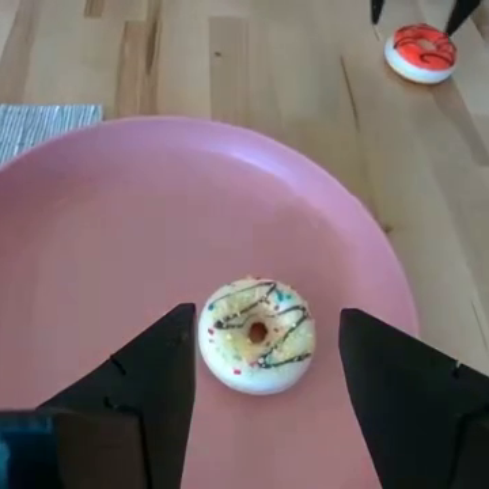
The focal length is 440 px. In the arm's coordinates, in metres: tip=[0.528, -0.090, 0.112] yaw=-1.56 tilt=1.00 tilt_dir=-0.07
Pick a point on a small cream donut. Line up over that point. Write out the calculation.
Small cream donut: pixel (258, 334)
Spot straight below the gripper: (234, 421)
Gap right in the image ≈ 0.007 m
Gap up in the image ≈ 0.028 m
Image right, in the arm's axes = (cos(yaw), sin(yaw)) = (cos(-1.56), sin(-1.56)) = (0.011, -1.000)
Image up, in the arm's axes = (-sin(yaw), cos(yaw)) = (1.000, 0.011)
Move = gap right × image right + gap up × image up = 0.007 × (0.011, -1.000) + 0.028 × (1.000, 0.011) = (0.028, -0.007) m
Goal = tip + move = (0.528, -0.090) + (0.028, -0.007) = (0.556, -0.097) m
Length of the move = √(0.028² + (-0.007)²) = 0.029 m
Already lined up (within 0.02 m)? 0.029 ≥ 0.02, so no
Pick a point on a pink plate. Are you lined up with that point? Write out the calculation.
Pink plate: pixel (41, 258)
Spot straight below the gripper: (234, 421)
Gap right in the image ≈ -0.089 m
Gap up in the image ≈ 0.065 m
Image right, in the arm's axes = (cos(yaw), sin(yaw)) = (cos(-1.56), sin(-1.56)) = (0.011, -1.000)
Image up, in the arm's axes = (-sin(yaw), cos(yaw)) = (1.000, 0.011)
Move = gap right × image right + gap up × image up = -0.089 × (0.011, -1.000) + 0.065 × (1.000, 0.011) = (0.064, 0.090) m
Goal = tip + move = (0.528, -0.090) + (0.064, 0.090) = (0.592, 0.000) m
Length of the move = √(0.064² + 0.090²) = 0.110 m
Lined up (within 0.02 m)? 0.110 ≥ 0.02, so no
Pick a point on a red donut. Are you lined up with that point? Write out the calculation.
Red donut: pixel (421, 53)
Spot straight below the gripper: (234, 421)
Gap right in the image ≈ 0.126 m
Gap up in the image ≈ 0.240 m
Image right, in the arm's axes = (cos(yaw), sin(yaw)) = (cos(-1.56), sin(-1.56)) = (0.011, -1.000)
Image up, in the arm's axes = (-sin(yaw), cos(yaw)) = (1.000, 0.011)
Move = gap right × image right + gap up × image up = 0.126 × (0.011, -1.000) + 0.240 × (1.000, 0.011) = (0.241, -0.123) m
Goal = tip + move = (0.528, -0.090) + (0.241, -0.123) = (0.769, -0.213) m
Length of the move = √(0.241² + (-0.123)²) = 0.271 m
Lined up (within 0.02 m)? 0.271 ≥ 0.02, so no
